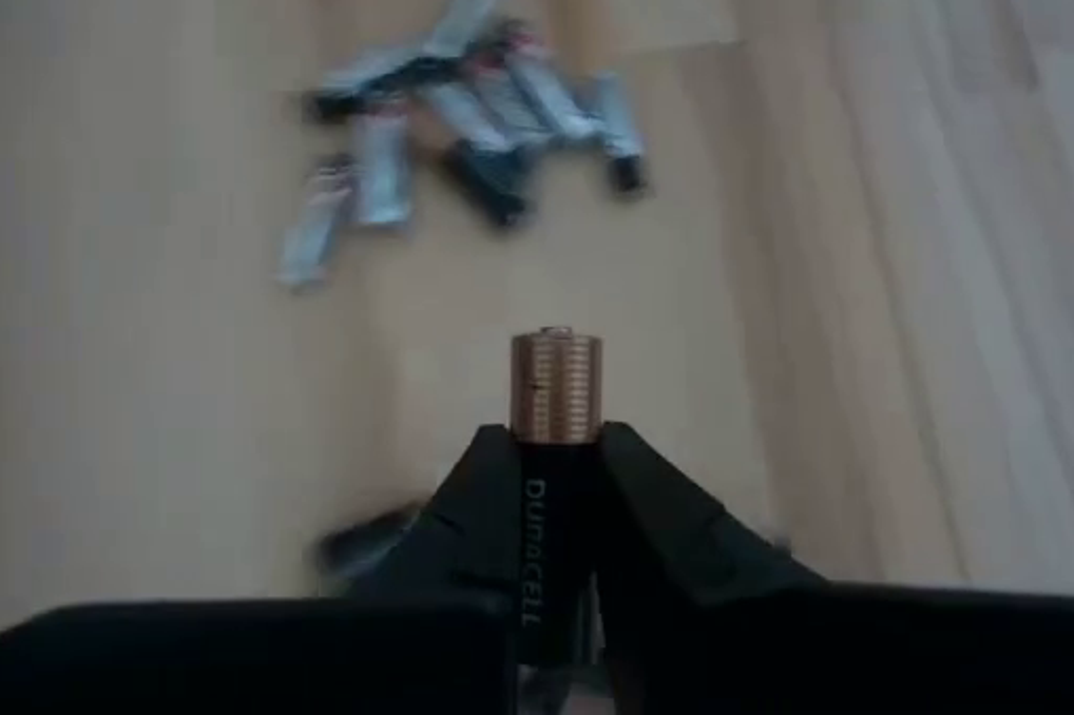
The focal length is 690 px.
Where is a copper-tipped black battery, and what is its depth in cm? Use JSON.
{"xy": [558, 355], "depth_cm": 9.7}
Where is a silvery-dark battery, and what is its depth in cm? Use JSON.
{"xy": [382, 123], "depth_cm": 22.5}
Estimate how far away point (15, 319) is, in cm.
21.9
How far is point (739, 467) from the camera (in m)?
0.207
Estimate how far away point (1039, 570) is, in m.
0.200
